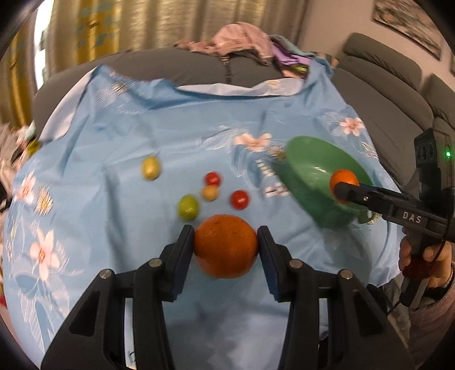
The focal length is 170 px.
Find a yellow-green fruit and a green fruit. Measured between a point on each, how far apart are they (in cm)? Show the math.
Yellow-green fruit: pixel (150, 165), depth ≈ 27.9 cm
Green fruit: pixel (188, 206), depth ≈ 23.8 cm
Gap across the image ≈ 10.1 cm
Depth gap = 27.9 - 23.8 = 4.1 cm
Total distance = √(gap across the image² + depth gap²) = √(10.1² + 4.1²) = 10.9 cm
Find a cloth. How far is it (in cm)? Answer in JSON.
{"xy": [92, 215], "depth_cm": 20.4}
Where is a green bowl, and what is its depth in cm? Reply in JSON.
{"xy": [308, 166], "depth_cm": 37.0}
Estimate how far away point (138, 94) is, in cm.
41.6
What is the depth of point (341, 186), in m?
0.158
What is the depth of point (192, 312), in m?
0.142
